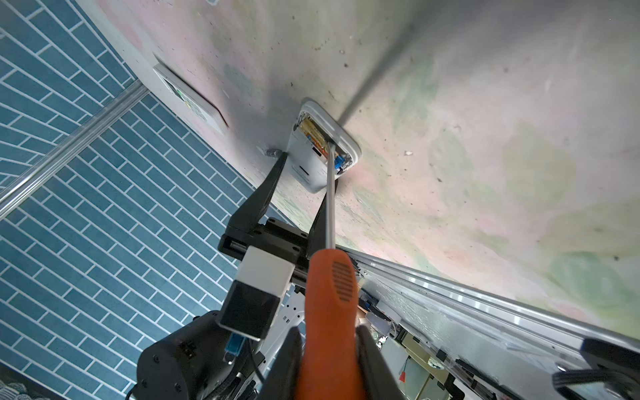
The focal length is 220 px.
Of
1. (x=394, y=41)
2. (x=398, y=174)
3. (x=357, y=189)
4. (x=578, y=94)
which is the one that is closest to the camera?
(x=578, y=94)

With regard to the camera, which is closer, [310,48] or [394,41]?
[394,41]

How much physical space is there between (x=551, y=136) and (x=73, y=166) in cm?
108.2

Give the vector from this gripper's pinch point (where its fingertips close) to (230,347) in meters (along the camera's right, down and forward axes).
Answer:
(-0.079, 0.058, 0.096)

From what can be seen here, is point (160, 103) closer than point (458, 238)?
No

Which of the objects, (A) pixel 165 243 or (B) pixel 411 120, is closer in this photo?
(B) pixel 411 120

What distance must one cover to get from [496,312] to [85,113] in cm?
106.6

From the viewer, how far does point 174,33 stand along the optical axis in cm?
23.4

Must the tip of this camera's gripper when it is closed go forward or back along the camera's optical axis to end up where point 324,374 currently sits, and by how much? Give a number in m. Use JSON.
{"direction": "back", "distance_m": 0.031}

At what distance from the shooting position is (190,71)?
293mm

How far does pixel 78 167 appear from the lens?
71.4 cm

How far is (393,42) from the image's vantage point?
0.295ft

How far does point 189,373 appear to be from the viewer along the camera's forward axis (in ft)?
0.542

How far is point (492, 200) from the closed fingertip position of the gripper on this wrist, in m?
0.106

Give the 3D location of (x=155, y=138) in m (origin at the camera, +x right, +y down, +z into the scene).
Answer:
(-0.590, -0.231, 0.780)

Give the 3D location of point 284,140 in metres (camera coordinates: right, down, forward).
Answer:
(-0.046, -0.073, 0.253)

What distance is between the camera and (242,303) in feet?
0.472

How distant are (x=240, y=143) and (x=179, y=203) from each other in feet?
1.736

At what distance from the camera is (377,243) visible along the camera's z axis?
1.034 feet

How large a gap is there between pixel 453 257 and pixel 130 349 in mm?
1007

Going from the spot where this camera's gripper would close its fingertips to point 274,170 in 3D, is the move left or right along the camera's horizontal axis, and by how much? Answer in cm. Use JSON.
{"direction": "left", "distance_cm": 4.7}

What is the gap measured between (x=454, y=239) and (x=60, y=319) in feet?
3.564

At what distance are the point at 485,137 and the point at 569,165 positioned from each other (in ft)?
0.093

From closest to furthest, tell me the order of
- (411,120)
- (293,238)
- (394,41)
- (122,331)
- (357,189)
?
1. (394,41)
2. (411,120)
3. (357,189)
4. (293,238)
5. (122,331)

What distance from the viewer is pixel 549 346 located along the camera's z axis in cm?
19.7

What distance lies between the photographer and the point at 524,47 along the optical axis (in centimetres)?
6.6

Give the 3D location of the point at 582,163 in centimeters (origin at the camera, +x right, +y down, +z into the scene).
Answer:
(8.8, -1.5, 7.8)
